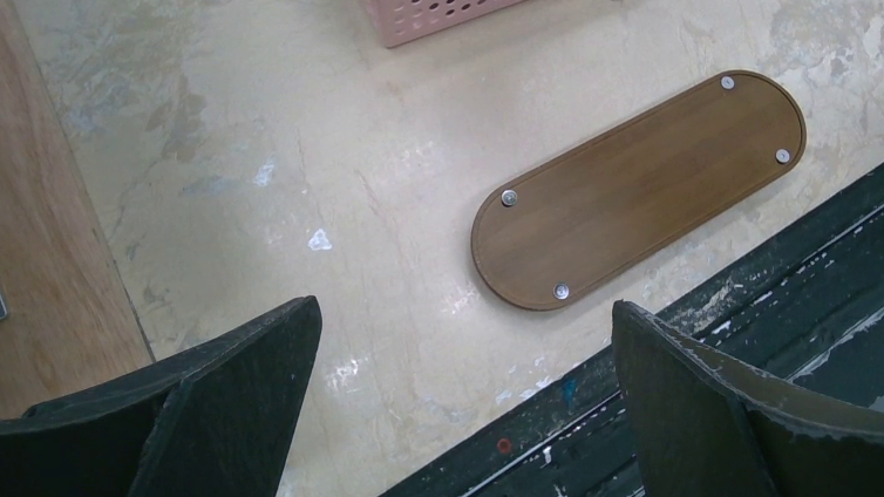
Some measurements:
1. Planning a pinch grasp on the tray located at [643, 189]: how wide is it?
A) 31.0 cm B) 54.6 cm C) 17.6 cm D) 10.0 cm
D
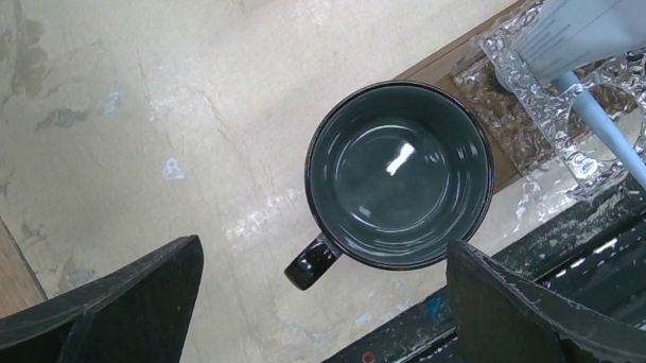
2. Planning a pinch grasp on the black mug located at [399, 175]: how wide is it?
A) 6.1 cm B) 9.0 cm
B
